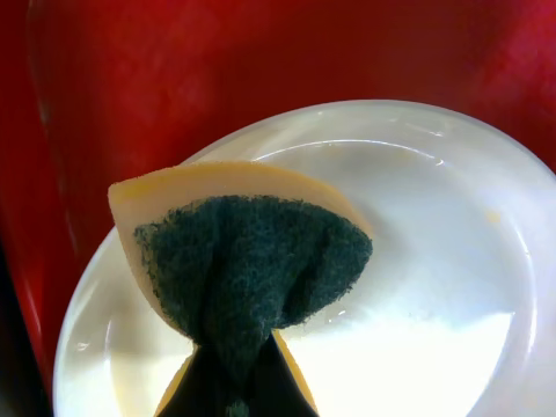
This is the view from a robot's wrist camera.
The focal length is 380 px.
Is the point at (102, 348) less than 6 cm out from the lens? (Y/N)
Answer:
N
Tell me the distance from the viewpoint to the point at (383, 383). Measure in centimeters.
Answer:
15.2 cm
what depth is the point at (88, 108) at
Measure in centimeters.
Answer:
11.1 cm
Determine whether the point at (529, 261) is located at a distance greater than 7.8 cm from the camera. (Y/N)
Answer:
Y
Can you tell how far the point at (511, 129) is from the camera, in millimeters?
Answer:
144 mm
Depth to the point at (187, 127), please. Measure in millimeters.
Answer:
119 mm
